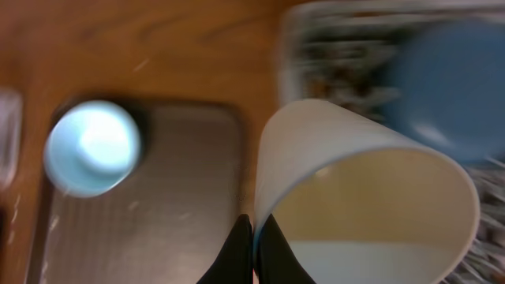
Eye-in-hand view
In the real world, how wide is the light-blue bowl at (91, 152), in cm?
15.3 centimetres.
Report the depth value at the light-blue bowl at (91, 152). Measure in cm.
38.3 centimetres.
